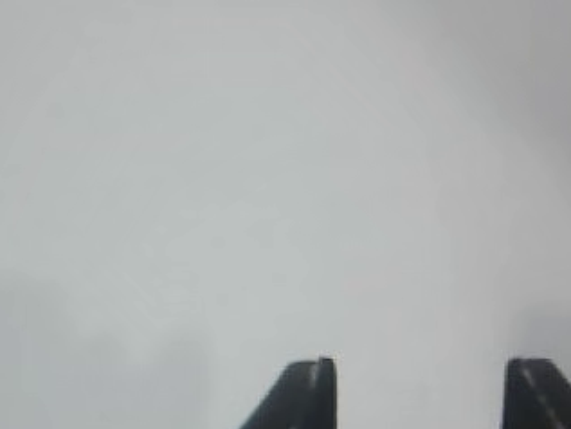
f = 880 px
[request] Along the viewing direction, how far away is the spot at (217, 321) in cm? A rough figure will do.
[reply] 36 centimetres
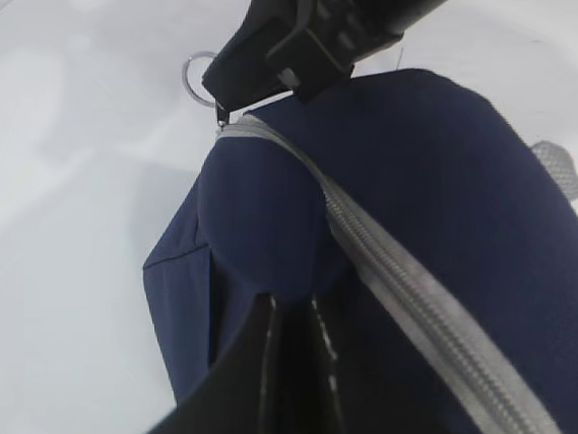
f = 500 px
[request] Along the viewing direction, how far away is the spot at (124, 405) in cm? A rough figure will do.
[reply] 32 centimetres
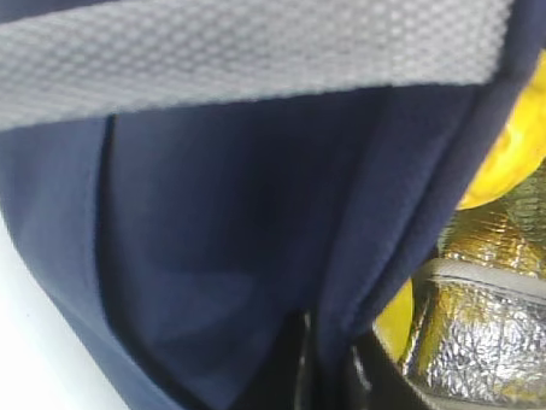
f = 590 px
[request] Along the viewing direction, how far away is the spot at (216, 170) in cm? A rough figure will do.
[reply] 12 centimetres
